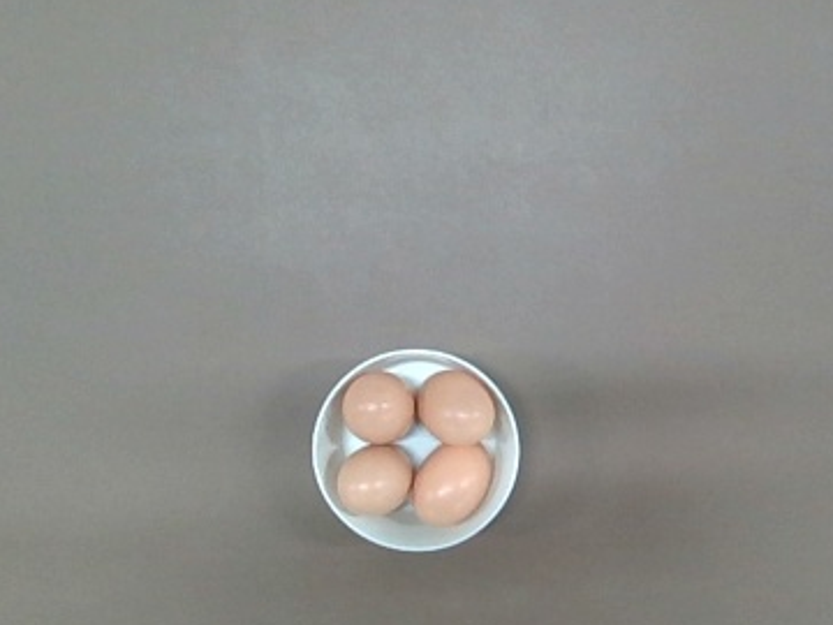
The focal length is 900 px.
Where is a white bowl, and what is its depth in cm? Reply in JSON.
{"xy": [403, 533], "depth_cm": 52.8}
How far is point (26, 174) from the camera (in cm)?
54.1
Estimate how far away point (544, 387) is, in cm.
56.2
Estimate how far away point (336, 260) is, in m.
0.55
